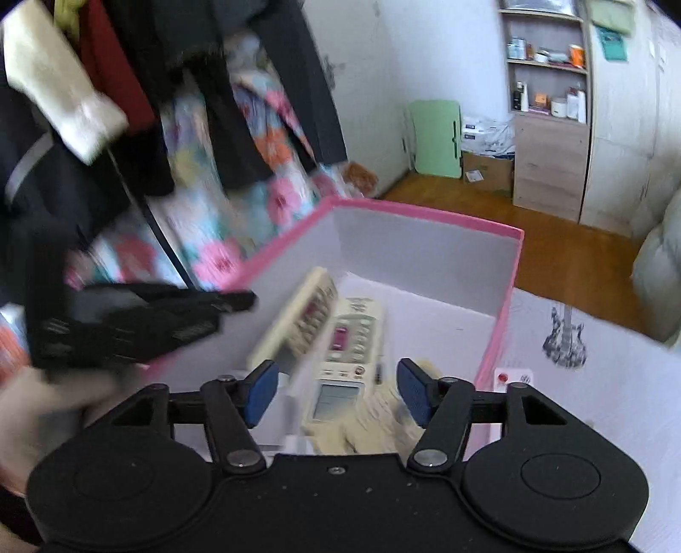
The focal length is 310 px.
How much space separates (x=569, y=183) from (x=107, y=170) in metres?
1.98

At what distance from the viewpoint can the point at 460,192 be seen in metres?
1.92

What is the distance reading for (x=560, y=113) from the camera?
1155mm

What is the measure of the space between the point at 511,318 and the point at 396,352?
0.418 feet

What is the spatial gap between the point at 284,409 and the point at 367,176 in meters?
1.55

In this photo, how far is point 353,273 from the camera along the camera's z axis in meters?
0.38

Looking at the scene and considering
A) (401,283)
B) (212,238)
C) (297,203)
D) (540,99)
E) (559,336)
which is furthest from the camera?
(540,99)

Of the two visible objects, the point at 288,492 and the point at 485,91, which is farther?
the point at 485,91

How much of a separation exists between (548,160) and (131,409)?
193.5cm

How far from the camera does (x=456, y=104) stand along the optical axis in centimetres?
171.7

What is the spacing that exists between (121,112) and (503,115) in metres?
2.01

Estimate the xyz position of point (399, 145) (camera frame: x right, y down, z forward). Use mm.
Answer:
(454, -1092, 2074)

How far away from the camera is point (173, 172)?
0.66 metres

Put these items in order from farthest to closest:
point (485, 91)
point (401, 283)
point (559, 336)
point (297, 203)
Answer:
point (485, 91), point (297, 203), point (401, 283), point (559, 336)

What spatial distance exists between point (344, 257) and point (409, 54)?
2.10 metres

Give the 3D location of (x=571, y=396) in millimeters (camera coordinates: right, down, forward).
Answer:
(210, 89, 216)

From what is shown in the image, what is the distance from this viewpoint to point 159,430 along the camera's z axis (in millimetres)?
63

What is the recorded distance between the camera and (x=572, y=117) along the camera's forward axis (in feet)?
3.66

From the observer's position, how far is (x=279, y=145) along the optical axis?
0.95 metres

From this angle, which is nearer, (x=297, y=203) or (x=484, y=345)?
(x=484, y=345)

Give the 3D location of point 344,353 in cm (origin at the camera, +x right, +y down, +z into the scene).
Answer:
(0.7, 5.0, 27.4)

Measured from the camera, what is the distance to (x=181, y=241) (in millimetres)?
775

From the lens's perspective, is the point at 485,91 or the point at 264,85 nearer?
the point at 264,85
